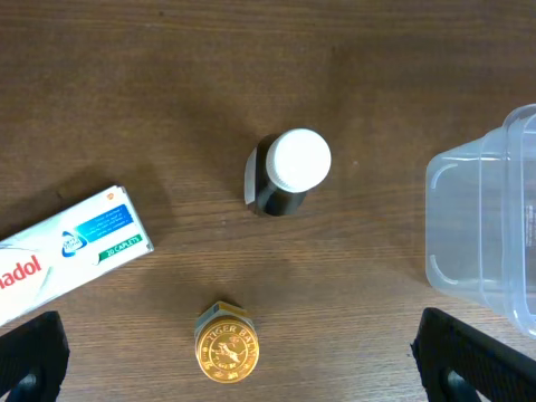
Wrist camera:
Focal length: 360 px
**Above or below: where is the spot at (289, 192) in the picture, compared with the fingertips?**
Above

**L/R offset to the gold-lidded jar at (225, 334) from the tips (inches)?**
0.5 inches to the left

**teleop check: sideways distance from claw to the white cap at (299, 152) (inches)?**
1.1 inches to the right

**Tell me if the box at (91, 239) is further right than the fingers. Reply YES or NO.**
NO

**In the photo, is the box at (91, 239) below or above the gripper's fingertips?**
Above

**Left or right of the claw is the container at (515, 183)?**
Right

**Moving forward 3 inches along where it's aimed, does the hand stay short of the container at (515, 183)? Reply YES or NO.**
YES

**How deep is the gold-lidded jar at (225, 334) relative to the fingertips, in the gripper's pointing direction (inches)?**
Roughly 3.7 inches

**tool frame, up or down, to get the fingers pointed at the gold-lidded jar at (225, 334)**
Down

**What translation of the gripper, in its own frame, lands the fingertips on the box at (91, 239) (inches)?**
4.0 inches to the left / 2.2 inches down / 5.3 inches forward

